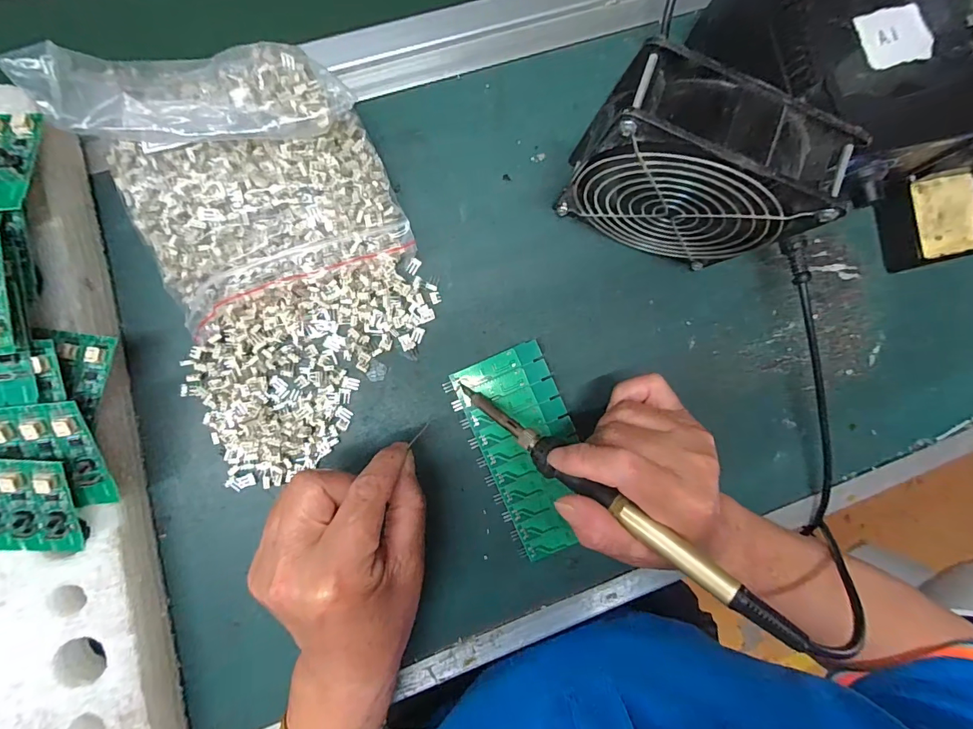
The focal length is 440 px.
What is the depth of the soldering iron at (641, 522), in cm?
23.8
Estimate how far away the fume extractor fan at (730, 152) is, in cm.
25.5
